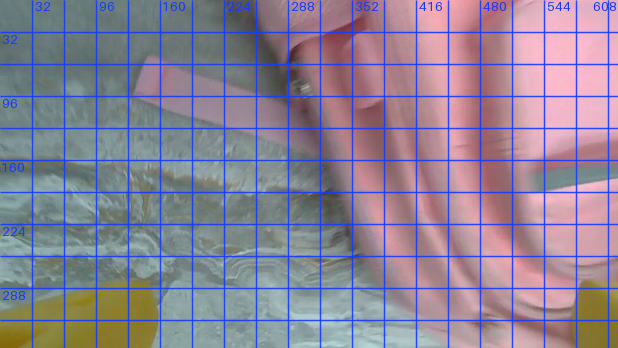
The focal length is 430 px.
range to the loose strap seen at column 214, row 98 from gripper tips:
7.5 inches
